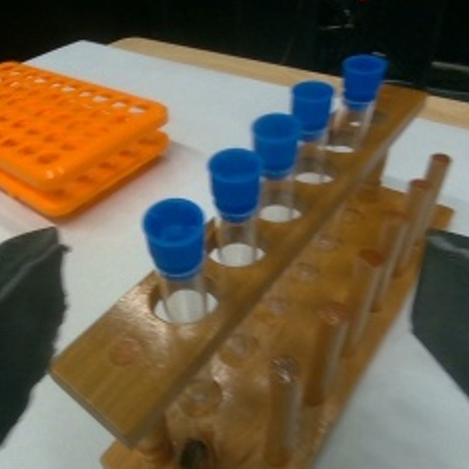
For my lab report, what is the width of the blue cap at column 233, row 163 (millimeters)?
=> Approximately 14mm.
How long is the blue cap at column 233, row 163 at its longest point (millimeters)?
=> It measures roughly 22mm.
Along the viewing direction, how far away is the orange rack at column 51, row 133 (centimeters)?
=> Somewhere near 33.2cm.
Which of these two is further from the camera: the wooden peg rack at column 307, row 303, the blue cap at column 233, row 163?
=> I'd go with the wooden peg rack.
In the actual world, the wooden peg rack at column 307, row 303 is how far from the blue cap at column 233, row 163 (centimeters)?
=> approx 12.0cm
